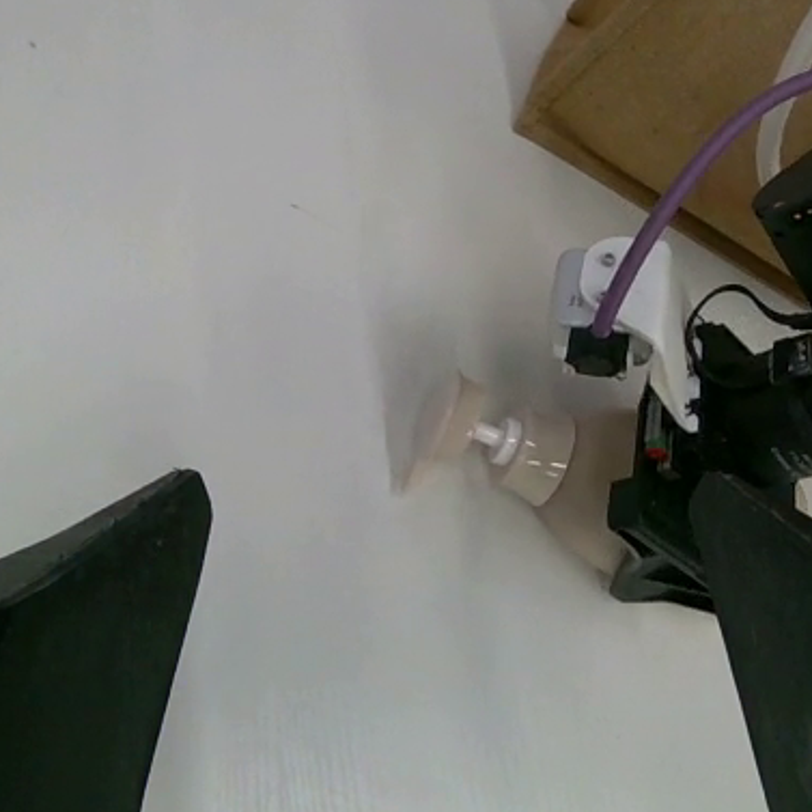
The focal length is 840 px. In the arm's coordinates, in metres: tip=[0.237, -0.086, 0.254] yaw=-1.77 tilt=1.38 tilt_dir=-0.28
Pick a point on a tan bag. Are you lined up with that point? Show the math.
Tan bag: at (681, 29)
Going straight down, the gripper lands at: (233, 688)
Gap right in the picture: about 0.178 m
Gap up in the picture: about 0.348 m
Picture right, in the arm's axes = (cos(yaw), sin(yaw)) = (cos(-1.77), sin(-1.77)) = (-0.198, -0.980)
Picture up, in the arm's axes = (-sin(yaw), cos(yaw)) = (0.980, -0.198)
Move = gap right * picture right + gap up * picture up = 0.178 * (-0.198, -0.980) + 0.348 * (0.980, -0.198) = (0.306, -0.243) m
Target = tip + move = (0.237, -0.086) + (0.306, -0.243) = (0.543, -0.329) m
Distance to move = sqrt(0.306^2 + (-0.243)^2) = 0.391 m
Lined up (within 0.02 m)? 0.391 >= 0.02, so no
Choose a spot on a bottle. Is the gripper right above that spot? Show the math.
Bottle: at (561, 464)
Going straight down, the gripper lands at: (233, 688)
Gap right in the picture: about 0.140 m
Gap up in the picture: about 0.112 m
Picture right, in the arm's axes = (cos(yaw), sin(yaw)) = (cos(-1.77), sin(-1.77)) = (-0.198, -0.980)
Picture up, in the arm's axes = (-sin(yaw), cos(yaw)) = (0.980, -0.198)
Move = gap right * picture right + gap up * picture up = 0.140 * (-0.198, -0.980) + 0.112 * (0.980, -0.198) = (0.082, -0.159) m
Target = tip + move = (0.237, -0.086) + (0.082, -0.159) = (0.319, -0.245) m
Distance to move = sqrt(0.082^2 + (-0.159)^2) = 0.179 m
Lined up (within 0.02 m)? 0.179 >= 0.02, so no
